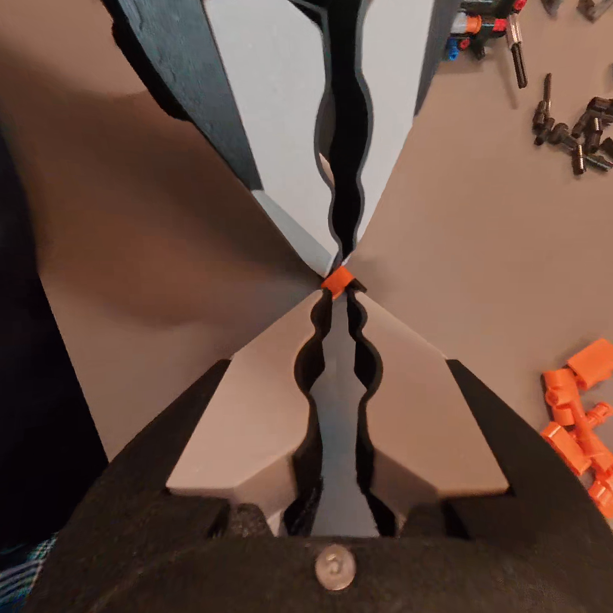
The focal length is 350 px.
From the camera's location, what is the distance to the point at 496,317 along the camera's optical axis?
0.522 ft

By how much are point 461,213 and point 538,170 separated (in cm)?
5.4

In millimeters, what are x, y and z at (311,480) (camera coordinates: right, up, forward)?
(1, -38, 74)

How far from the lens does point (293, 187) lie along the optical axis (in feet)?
0.35

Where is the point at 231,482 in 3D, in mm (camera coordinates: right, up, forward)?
(-13, -33, 64)

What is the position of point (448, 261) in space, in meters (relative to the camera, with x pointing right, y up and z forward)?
(0.071, 0.022, 0.166)

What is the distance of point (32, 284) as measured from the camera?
0.16 m

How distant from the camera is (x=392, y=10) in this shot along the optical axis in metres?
0.09

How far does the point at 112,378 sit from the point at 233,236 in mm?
78

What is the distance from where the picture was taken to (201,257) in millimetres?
163

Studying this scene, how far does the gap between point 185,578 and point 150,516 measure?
0.01 meters

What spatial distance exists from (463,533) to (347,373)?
97mm

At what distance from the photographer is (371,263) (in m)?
0.17

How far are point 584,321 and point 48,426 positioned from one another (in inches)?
9.57

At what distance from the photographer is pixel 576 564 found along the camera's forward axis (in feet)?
0.15

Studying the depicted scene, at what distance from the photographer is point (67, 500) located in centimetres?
14.1

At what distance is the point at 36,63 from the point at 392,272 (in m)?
0.20

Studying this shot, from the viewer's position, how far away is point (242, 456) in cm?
6.9
